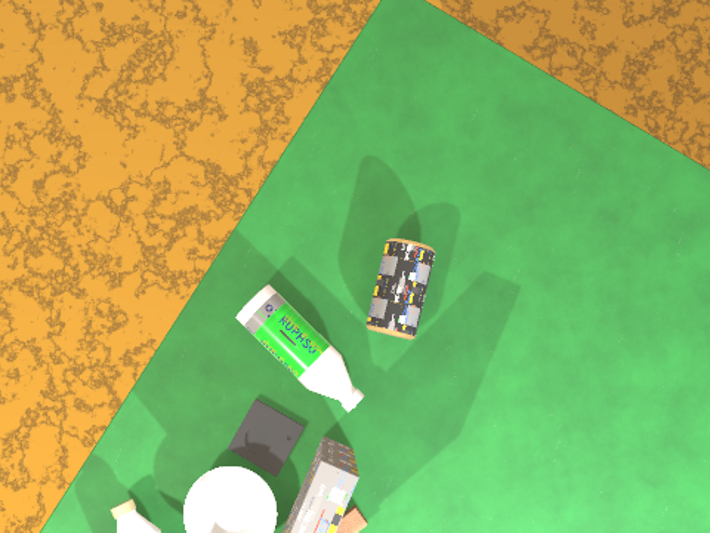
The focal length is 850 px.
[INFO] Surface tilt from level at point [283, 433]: 2 degrees
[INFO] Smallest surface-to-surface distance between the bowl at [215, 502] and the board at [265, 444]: 2.0 cm
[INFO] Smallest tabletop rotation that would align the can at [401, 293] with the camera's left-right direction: 76 degrees
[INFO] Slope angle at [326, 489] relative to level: 0 degrees
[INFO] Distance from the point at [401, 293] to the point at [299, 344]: 14.4 cm
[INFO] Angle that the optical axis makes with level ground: 84 degrees
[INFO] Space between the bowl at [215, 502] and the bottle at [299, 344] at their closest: 12.6 cm
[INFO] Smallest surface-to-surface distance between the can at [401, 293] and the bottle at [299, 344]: 4.9 cm
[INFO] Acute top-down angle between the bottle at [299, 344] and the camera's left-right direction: 44 degrees
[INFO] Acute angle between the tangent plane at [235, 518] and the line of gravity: 90 degrees
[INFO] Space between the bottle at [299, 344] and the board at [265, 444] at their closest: 4.9 cm
